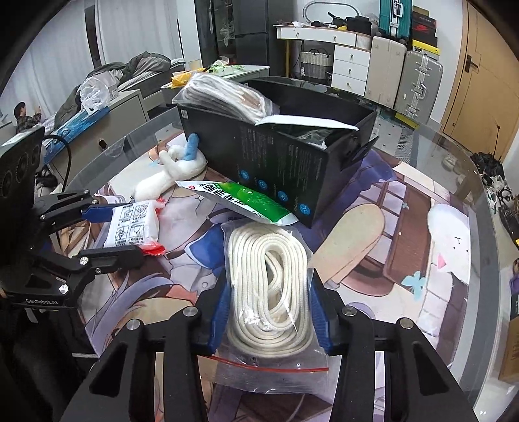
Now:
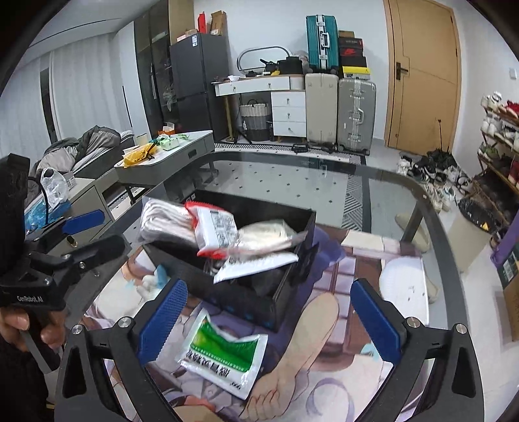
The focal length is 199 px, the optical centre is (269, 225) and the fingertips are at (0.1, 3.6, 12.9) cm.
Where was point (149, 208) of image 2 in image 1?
[198, 76]
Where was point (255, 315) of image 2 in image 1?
[291, 195]
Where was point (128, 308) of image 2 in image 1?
[143, 184]
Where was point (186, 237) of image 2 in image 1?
[233, 103]
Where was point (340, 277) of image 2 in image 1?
[389, 195]
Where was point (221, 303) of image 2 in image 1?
[253, 178]
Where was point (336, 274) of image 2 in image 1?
[385, 191]
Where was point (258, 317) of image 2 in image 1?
[295, 198]
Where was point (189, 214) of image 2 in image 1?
[240, 90]
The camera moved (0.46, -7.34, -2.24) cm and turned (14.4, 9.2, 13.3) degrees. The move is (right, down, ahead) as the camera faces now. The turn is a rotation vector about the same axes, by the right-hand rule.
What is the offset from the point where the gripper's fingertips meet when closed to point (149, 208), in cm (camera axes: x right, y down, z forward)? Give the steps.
In image 1: (198, 76)
Lens distortion: too large to triangulate
Depth ≈ 19.8 cm
Right of the camera ≈ -13.8 cm
Down from the camera ≈ -1.9 cm
Offset = (right, down, depth) - fingertips = (-13.8, -1.9, 19.8) - (0.1, 3.6, 12.9) = (-13.9, -5.5, 6.9) cm
Is that point where the fingertips would close? no
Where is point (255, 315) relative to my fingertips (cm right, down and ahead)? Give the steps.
In image 1: (291, 195)
Lens distortion: too large to triangulate
Depth ≈ 16.9 cm
Right of the camera ≈ -1.2 cm
Down from the camera ≈ 8.3 cm
Offset = (right, down, depth) - fingertips = (-1.2, 8.3, 16.9) - (0.1, 3.6, 12.9) = (-1.3, 4.7, 4.0) cm
Is that point where the fingertips would close? no
